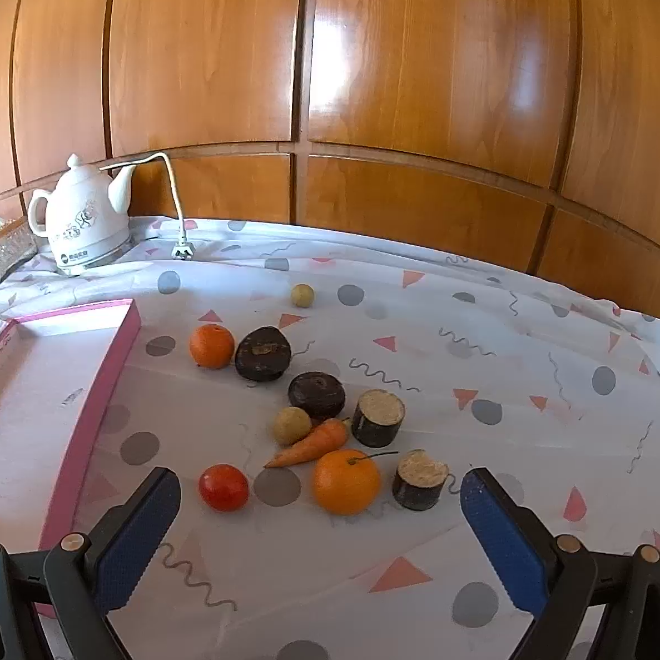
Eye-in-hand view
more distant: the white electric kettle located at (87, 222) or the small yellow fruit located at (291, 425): The white electric kettle
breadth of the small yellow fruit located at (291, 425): 2.8 cm
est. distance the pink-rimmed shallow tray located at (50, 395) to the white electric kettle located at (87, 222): 31.8 cm
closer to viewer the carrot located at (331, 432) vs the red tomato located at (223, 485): The red tomato
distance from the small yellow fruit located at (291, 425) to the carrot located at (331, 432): 2.8 cm
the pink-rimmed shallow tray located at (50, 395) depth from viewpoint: 24.3 cm
